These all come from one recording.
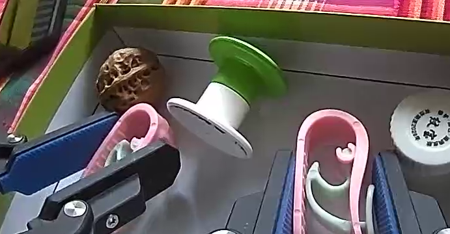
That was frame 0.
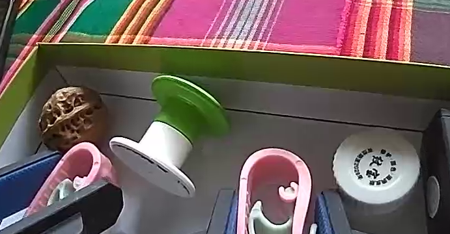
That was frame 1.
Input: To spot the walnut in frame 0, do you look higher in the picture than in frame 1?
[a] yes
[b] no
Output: [a]
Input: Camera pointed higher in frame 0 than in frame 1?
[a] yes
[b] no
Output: [b]
